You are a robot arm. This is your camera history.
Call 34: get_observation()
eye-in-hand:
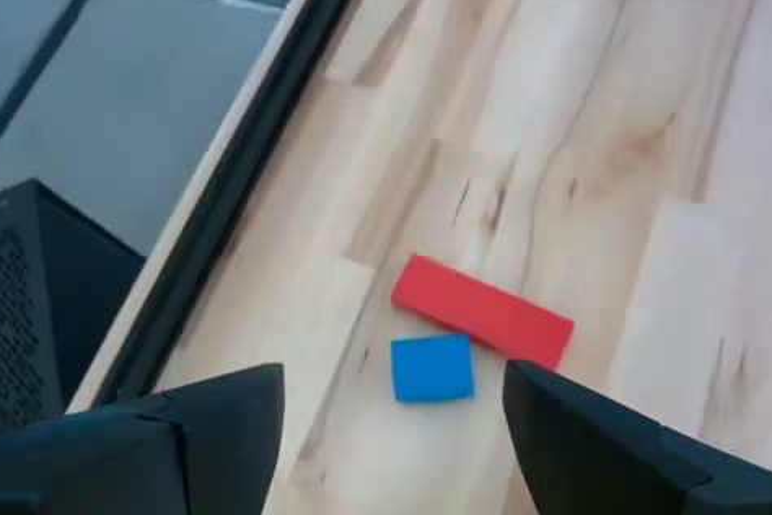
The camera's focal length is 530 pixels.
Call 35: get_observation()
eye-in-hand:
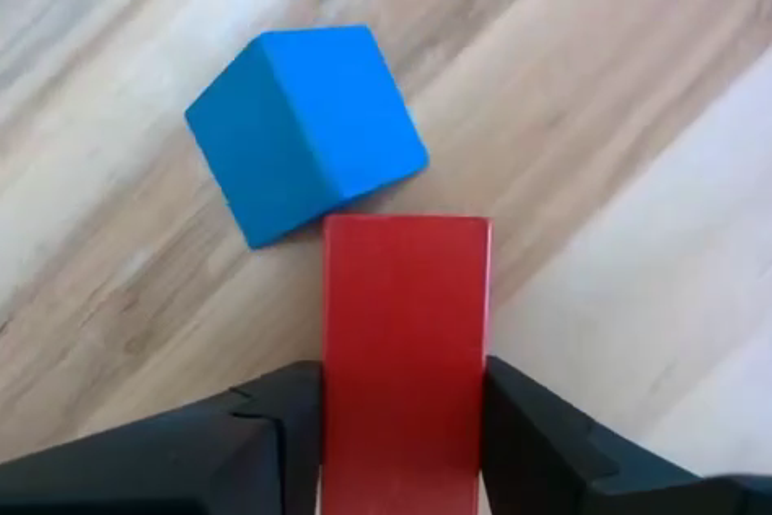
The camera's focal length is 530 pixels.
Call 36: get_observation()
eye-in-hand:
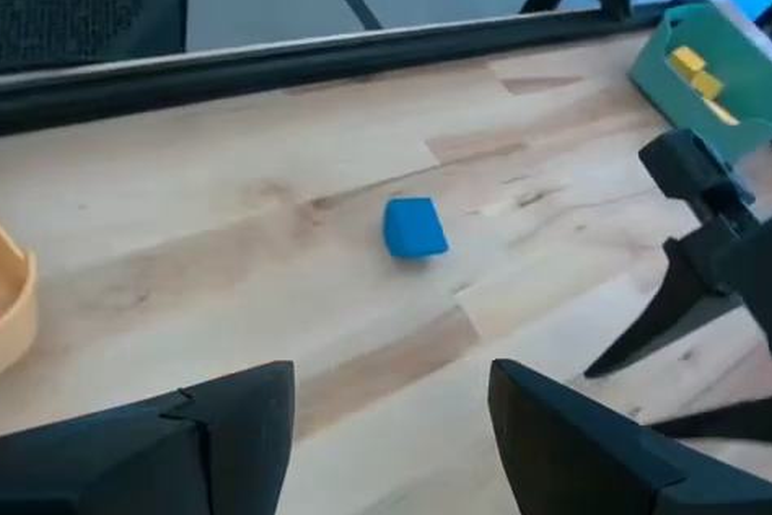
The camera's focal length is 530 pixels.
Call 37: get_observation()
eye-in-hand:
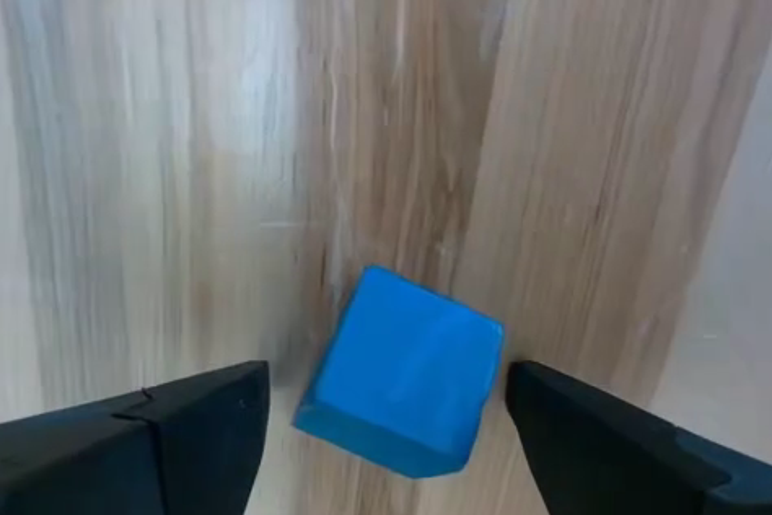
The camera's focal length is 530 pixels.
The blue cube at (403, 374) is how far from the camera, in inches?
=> 3.4 inches
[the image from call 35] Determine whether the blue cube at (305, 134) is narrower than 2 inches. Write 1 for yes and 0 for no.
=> 1
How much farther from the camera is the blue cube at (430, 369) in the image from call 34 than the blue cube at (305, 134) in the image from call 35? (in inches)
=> 6.9 inches
